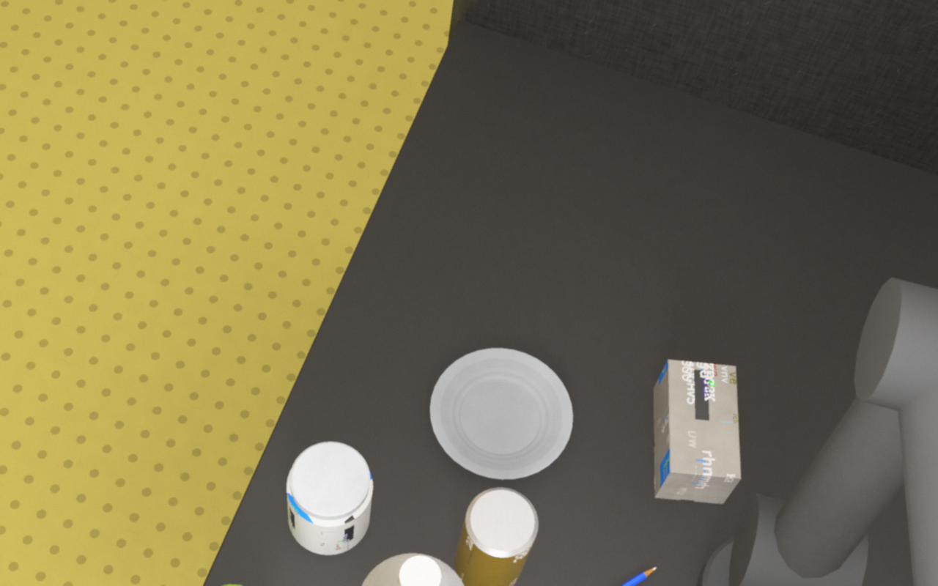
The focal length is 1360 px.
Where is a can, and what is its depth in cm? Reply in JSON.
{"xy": [495, 538], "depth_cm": 120.9}
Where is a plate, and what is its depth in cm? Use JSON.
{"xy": [501, 413], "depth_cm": 140.1}
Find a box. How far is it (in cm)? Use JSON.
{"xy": [696, 432], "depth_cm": 133.9}
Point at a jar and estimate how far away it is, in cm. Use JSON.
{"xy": [329, 498], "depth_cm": 123.0}
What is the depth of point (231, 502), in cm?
197.1
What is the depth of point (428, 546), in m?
1.327
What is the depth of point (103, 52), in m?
2.352
